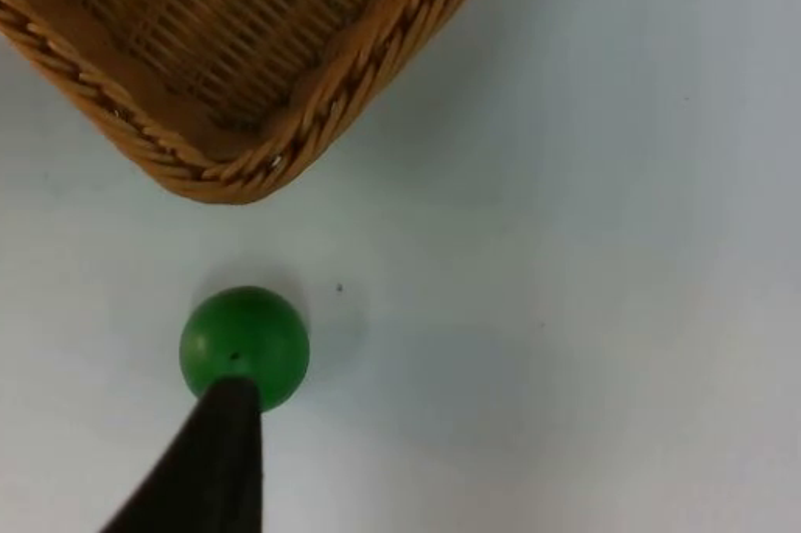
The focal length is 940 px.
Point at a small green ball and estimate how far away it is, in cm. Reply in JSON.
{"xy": [244, 347], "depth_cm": 30.2}
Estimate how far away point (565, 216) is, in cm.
34.4
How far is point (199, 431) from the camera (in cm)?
9.8
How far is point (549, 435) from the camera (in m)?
0.33
